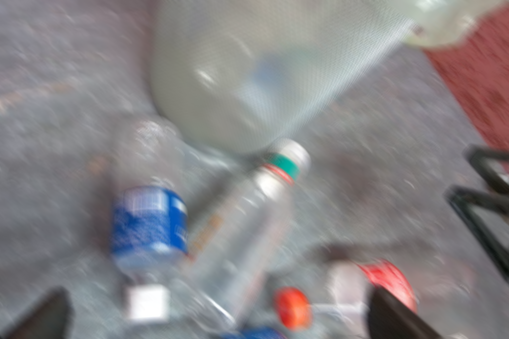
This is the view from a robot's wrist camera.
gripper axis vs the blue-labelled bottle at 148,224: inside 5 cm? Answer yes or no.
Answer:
No
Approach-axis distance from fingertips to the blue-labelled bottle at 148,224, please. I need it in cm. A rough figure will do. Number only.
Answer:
12
